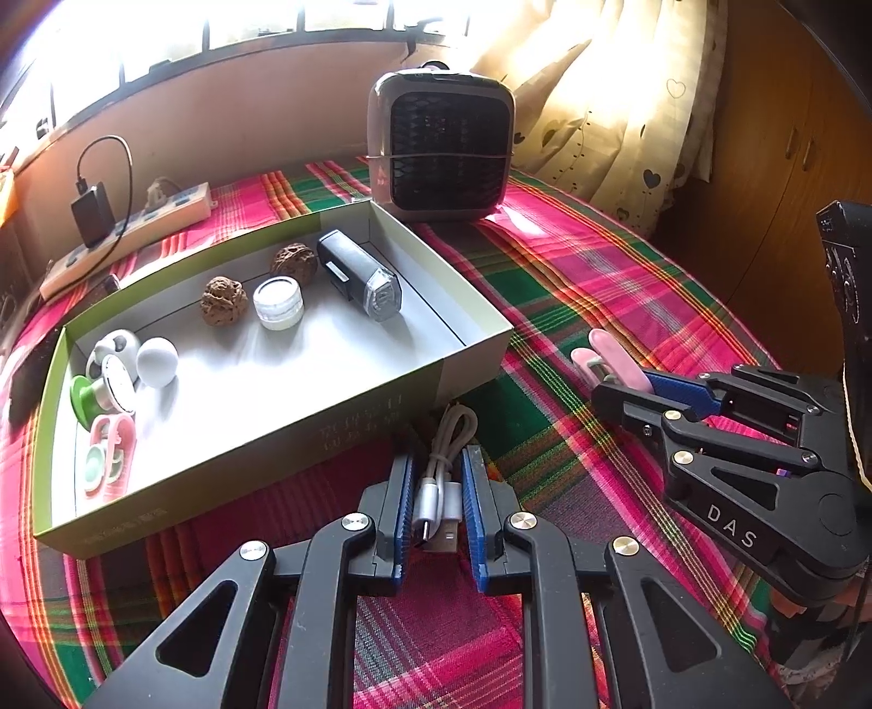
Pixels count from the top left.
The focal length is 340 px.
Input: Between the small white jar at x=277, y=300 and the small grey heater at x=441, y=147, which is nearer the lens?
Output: The small white jar.
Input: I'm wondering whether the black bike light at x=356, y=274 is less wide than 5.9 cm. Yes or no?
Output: Yes.
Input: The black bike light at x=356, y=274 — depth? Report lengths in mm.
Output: 167 mm.
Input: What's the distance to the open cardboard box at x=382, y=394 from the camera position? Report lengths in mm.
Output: 115 mm.
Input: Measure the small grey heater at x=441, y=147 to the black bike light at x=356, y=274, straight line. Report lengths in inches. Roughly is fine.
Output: 5 in.
